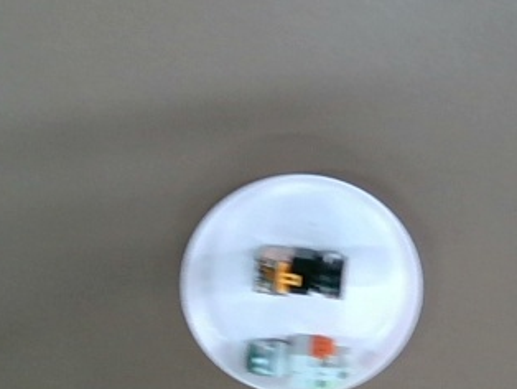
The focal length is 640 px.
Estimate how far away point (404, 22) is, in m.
0.469
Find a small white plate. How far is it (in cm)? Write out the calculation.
Location: (307, 211)
Opposite edges: (181, 285), (422, 285)
Apparent size = 422 - 181 = 241 px
Actual size ~ 18.9 cm
Distance from the camera = focal length * actual size / apparent size = 640 * 18.9 / 241 = 50.2 cm
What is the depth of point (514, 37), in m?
0.476
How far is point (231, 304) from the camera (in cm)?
51.2
